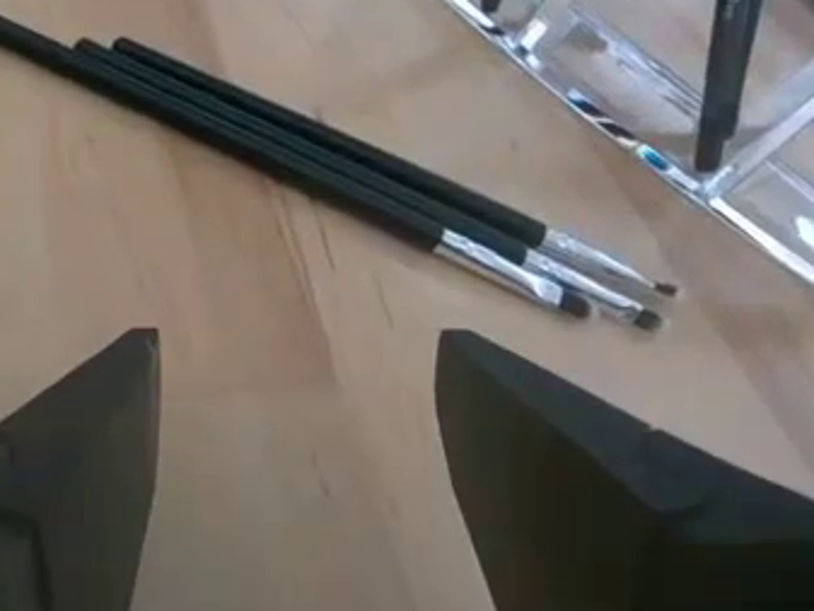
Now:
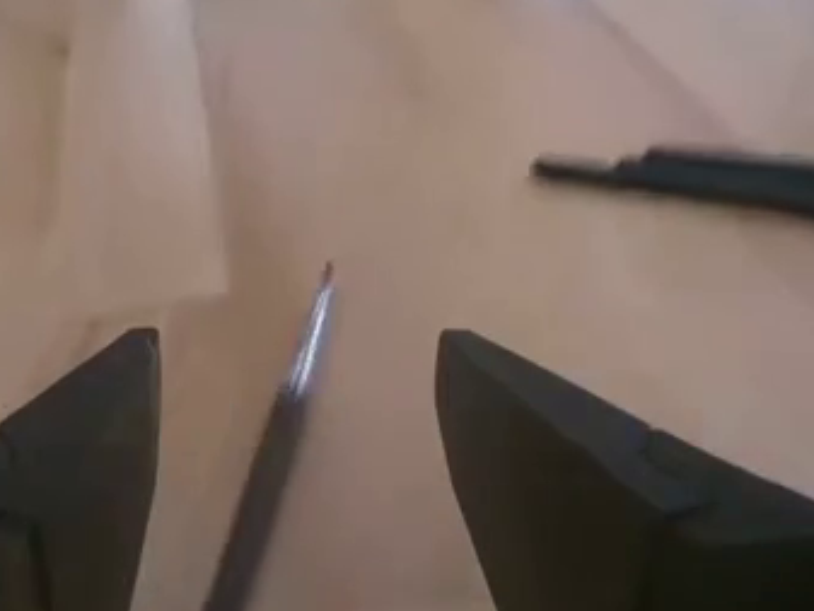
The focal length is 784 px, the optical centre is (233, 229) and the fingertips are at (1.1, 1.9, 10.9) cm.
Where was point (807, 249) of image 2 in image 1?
[224, 194]
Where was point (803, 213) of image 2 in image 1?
[229, 155]
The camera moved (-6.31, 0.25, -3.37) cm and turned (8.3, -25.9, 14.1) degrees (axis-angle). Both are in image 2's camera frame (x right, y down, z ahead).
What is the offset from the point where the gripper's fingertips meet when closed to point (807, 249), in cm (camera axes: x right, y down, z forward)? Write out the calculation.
Same point in image 1: (224, 194)
Lens distortion: small
With the camera's turn undone = (224, 194) rotated by (-8.3, 25.9, -14.1) degrees = (605, 267)
Parallax in x = 605 − 807 = -202 px
Pixels from centre = 605 − 233 = 372 px
Depth = (focal length × move right − pixels from centre × move ahead) ÷ parallax = (784 × (-6.31) − 372 × (-3.37)) ÷ (-202) = (-4947.04 − (-1253.64)) ÷ (-202) = -3693.4 ÷ (-202) = 18.3 cm
Right of the camera ≈ 13.6 cm
Down from the camera ≈ 0.5 cm
From the fingertips = (right, down, depth) − fingertips = (13.6, 0.5, 18.3) − (1.1, 1.9, 10.9) = (12.5, -1.4, 7.4) cm
Is that point where the fingertips would close? no
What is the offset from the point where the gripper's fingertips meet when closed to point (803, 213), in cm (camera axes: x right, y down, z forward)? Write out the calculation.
Same point in image 1: (229, 155)
Lens distortion: small
With the camera's turn undone = (229, 155) rotated by (-8.3, 25.9, -14.1) degrees = (599, 224)
Parallax in x = 599 − 803 = -204 px
Pixels from centre = 599 − 233 = 366 px
Depth = (focal length × move right − pixels from centre × move ahead) ÷ parallax = (784 × (-6.31) − 366 × (-3.37)) ÷ (-204) = (-4947.04 − (-1233.42)) ÷ (-204) = -3713.62 ÷ (-204) = 18.2 cm
Right of the camera ≈ 13.4 cm
Down from the camera ≈ -0.4 cm
From the fingertips = (right, down, depth) − fingertips = (13.4, -0.4, 18.2) − (1.1, 1.9, 10.9) = (12.3, -2.3, 7.3) cm
Is that point where the fingertips would close? no
